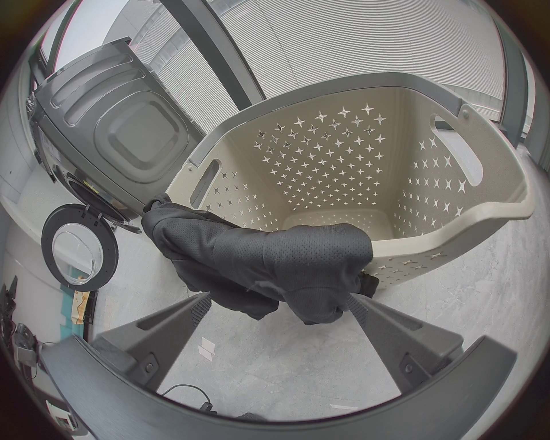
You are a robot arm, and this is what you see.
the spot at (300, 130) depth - 25 cm
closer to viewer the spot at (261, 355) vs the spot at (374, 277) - the spot at (374, 277)
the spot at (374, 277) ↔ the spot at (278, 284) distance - 12 cm
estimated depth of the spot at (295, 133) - 26 cm
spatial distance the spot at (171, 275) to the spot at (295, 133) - 82 cm
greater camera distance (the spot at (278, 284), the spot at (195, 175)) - the spot at (195, 175)
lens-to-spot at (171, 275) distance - 64 cm
